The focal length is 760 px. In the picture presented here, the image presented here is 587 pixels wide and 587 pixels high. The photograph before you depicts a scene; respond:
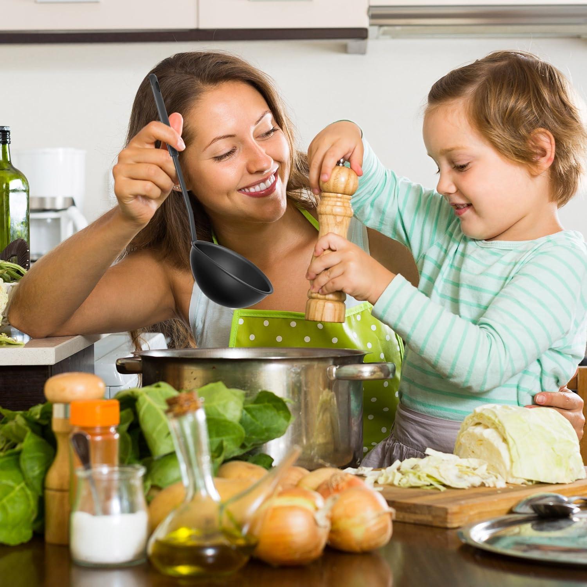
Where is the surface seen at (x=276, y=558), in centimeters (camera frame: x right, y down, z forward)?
(-1, 19, 54)

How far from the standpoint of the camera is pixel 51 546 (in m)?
0.62

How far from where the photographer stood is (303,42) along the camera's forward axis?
2.89 metres

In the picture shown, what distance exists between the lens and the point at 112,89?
3008 millimetres

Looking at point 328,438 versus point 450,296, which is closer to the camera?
point 328,438

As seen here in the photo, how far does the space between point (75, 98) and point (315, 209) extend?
1777mm

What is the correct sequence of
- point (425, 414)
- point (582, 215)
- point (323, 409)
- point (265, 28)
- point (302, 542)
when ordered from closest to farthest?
point (302, 542), point (323, 409), point (425, 414), point (265, 28), point (582, 215)

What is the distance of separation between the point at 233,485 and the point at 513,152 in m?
0.71

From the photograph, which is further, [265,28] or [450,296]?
[265,28]

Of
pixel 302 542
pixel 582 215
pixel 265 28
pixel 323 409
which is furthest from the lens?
pixel 582 215

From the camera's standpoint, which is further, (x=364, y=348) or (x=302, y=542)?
(x=364, y=348)

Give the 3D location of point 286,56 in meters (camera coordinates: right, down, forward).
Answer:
(-0.03, -0.93, 2.97)

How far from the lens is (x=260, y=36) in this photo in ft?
8.28

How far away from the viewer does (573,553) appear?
56 cm

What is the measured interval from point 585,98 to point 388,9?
943mm

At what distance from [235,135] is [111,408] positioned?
846mm

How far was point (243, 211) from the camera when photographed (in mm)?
1356

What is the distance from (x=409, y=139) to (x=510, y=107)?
1975 millimetres

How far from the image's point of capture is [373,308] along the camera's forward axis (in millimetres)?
968

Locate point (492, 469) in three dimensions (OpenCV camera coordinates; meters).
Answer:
(0.21, 0.18, 0.78)

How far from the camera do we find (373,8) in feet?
8.18

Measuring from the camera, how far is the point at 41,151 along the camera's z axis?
2.85 meters

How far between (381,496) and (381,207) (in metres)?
0.82
